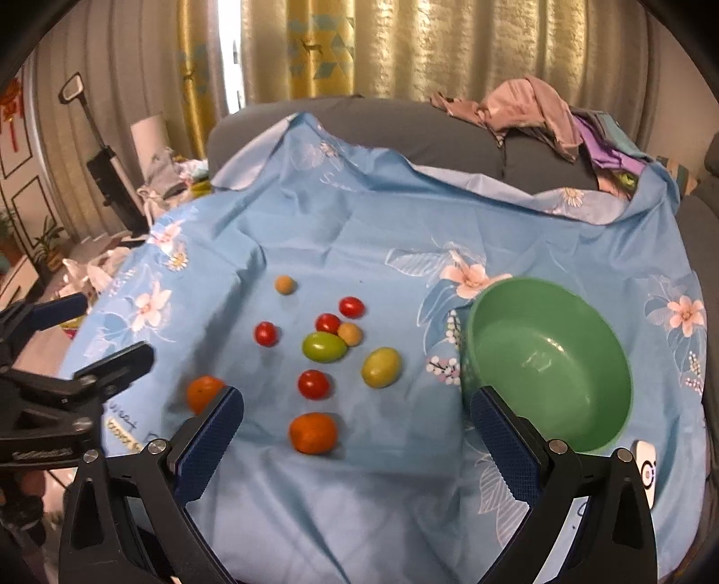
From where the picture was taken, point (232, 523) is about 16.6 cm away.
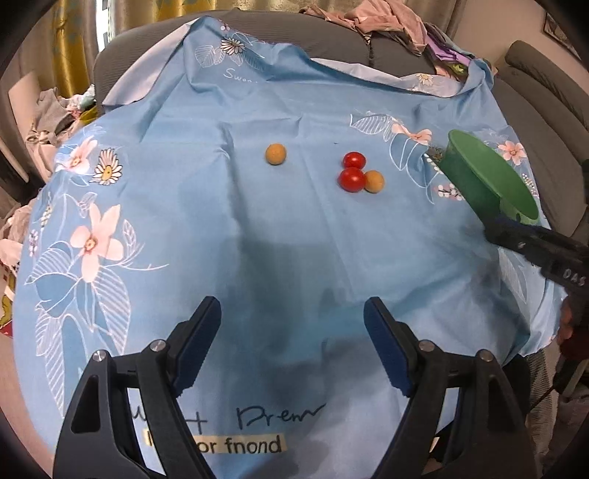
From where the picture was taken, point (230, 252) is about 15.8 cm away.
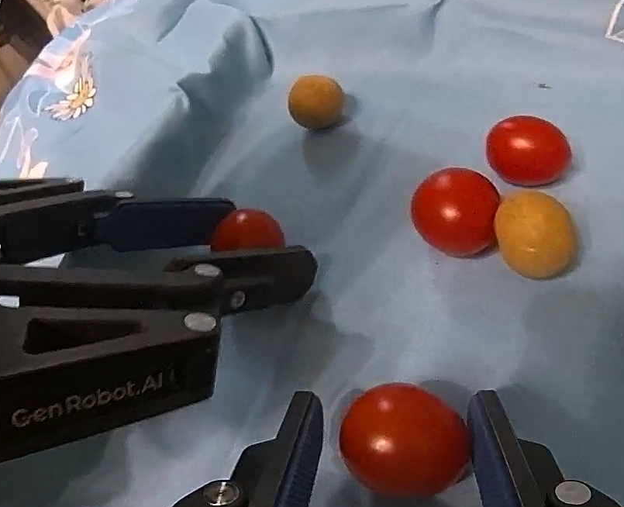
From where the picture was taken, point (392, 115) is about 20.6 cm away.
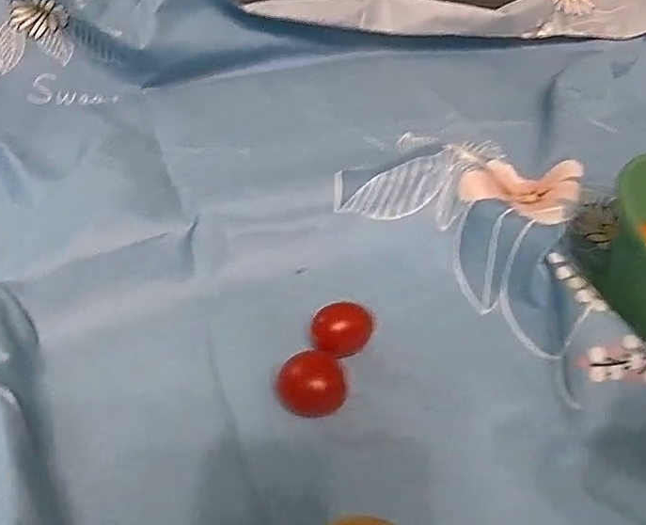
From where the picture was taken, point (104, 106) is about 47.3 cm away.
